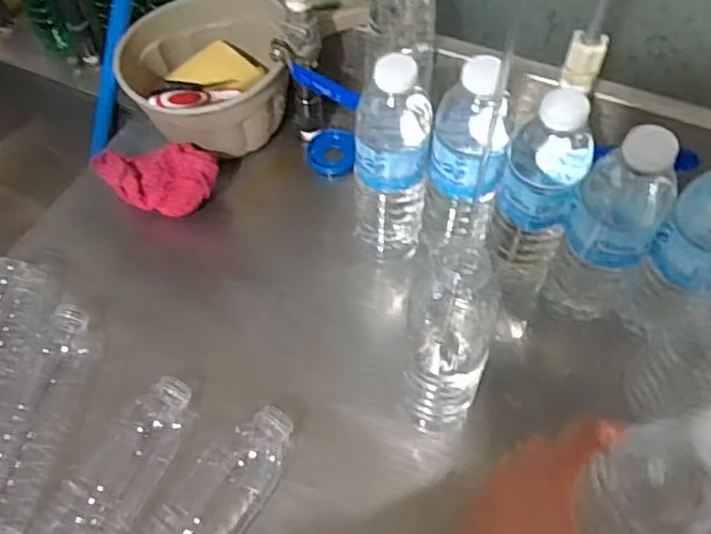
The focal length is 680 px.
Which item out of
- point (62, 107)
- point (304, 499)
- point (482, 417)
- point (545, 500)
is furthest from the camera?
point (62, 107)

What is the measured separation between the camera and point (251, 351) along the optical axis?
69.4cm

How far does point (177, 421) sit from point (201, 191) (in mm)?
228

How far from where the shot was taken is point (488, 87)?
509 mm

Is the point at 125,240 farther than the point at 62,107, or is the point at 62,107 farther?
the point at 62,107

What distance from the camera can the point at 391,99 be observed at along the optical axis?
51.3 centimetres

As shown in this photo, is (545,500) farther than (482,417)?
No

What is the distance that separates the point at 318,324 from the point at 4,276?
329 millimetres

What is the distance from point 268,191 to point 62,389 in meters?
0.297

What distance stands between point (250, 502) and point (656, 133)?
39.5 centimetres

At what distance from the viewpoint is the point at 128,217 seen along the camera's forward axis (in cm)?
73.5

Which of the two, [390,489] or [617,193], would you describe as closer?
[617,193]

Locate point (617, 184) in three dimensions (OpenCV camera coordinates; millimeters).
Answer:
(183, -57, 487)

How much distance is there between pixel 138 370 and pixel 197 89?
0.276 meters

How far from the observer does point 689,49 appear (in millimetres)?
660

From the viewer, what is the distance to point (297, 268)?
744 mm

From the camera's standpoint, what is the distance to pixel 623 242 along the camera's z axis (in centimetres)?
50.5

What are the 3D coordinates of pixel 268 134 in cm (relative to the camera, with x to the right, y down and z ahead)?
(-9.4, -14.3, 72.8)

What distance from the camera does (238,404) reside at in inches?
26.37

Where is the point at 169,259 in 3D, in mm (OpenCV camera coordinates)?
(-199, -8, 711)

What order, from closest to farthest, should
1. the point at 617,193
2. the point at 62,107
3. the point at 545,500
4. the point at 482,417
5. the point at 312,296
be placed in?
1. the point at 545,500
2. the point at 617,193
3. the point at 482,417
4. the point at 312,296
5. the point at 62,107

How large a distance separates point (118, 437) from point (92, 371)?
101mm

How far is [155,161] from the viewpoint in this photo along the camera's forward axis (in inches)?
26.07
